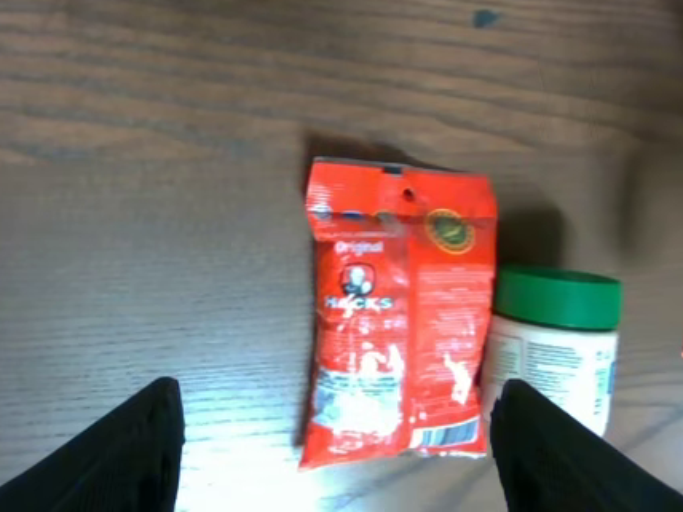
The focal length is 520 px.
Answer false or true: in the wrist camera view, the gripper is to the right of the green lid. False
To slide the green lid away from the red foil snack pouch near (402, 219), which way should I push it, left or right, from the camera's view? Right
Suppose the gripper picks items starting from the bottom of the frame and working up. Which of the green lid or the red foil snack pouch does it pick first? The green lid
